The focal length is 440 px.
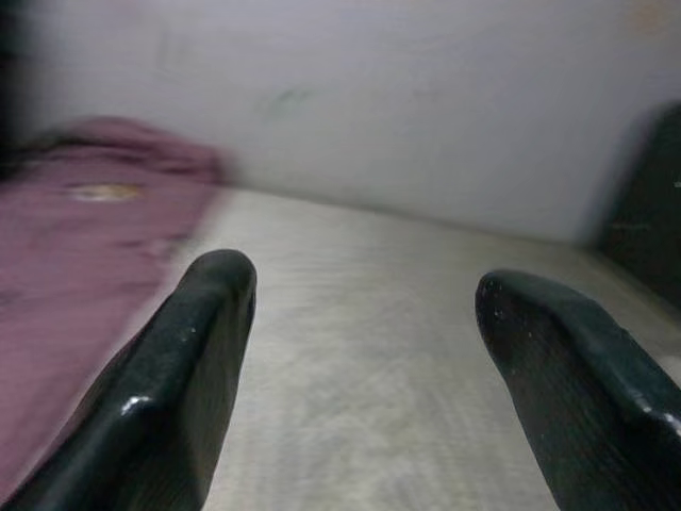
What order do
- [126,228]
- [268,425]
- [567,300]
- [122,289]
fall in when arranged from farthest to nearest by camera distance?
1. [126,228]
2. [122,289]
3. [268,425]
4. [567,300]

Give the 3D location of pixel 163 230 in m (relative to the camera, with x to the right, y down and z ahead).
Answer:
(-0.377, -0.049, 0.912)

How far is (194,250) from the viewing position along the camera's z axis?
92.6cm

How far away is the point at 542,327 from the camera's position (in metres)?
0.076

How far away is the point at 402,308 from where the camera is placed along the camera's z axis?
0.903 m

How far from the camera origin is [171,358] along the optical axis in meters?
0.061

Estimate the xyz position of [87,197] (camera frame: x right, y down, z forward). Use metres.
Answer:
(-0.569, -0.126, 0.965)

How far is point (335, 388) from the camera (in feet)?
2.176

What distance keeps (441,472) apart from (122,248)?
0.685 meters

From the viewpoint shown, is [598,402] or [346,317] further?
[346,317]

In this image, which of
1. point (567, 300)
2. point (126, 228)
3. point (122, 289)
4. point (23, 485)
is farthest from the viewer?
point (126, 228)

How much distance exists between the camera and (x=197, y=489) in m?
0.069

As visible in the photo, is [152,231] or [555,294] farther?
[152,231]

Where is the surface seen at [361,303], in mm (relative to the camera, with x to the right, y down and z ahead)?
(41, 103, 886)

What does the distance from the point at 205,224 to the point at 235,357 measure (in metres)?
0.989

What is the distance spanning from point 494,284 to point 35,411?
1.890 feet

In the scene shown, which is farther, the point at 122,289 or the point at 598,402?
the point at 122,289

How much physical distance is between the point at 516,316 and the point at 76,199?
1.073 m

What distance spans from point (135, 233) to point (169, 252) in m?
0.096

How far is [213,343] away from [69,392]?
0.575 m

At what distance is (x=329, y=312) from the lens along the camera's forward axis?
32.94 inches

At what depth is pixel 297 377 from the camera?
666 millimetres

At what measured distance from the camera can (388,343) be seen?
2.589 feet
